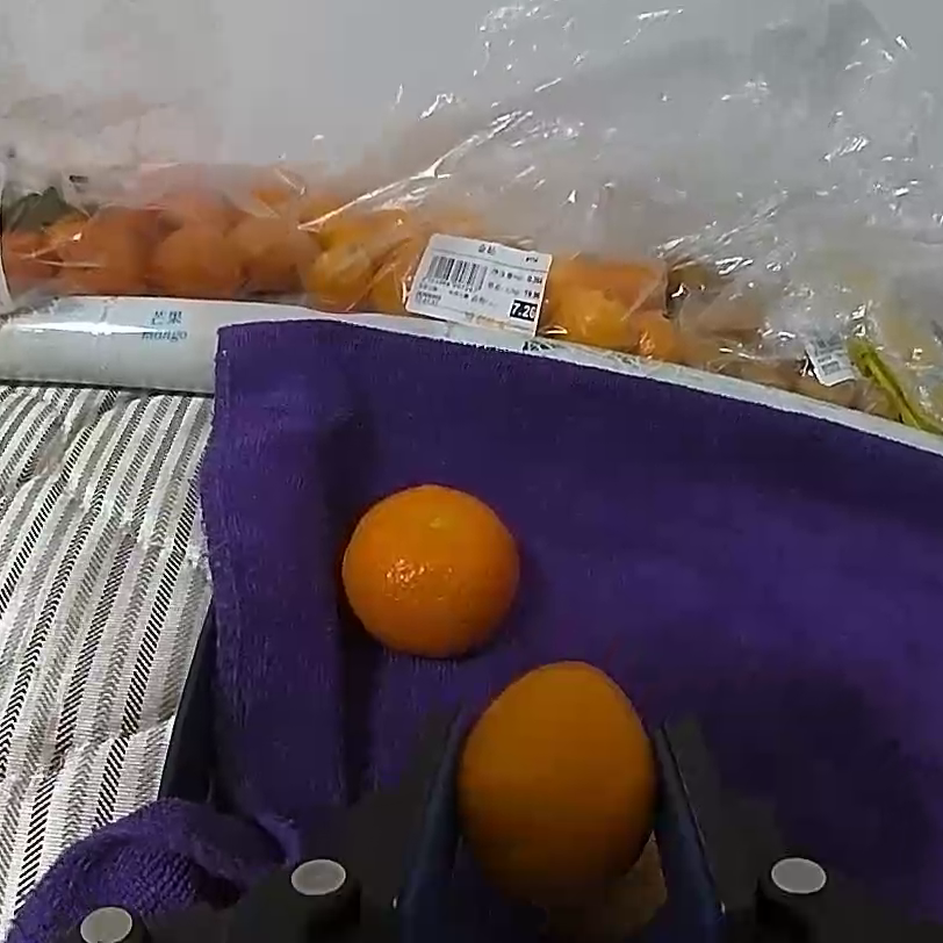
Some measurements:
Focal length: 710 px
Query: For a two-finger grasp, how wide is the orange at (427, 568)? Tell me briefly.
Result: 40 mm
Query: From where the camera stands, is the purple towel at (796, 584) or the orange at (427, 568) closer? Tell me briefly.
Result: The orange is nearer the lens.
Query: Q: distance between the purple towel at (796, 584) and the orange at (427, 568)? Tell me briefly.
Result: Close to 128 mm.
